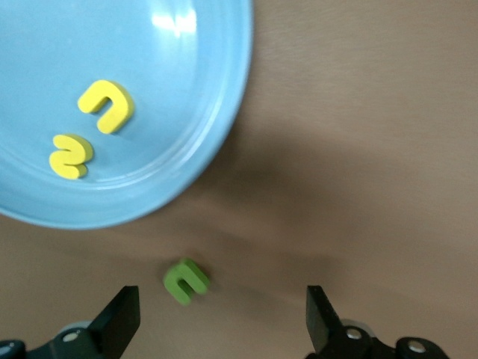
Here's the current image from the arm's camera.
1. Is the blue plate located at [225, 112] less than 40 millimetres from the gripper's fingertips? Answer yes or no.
No.
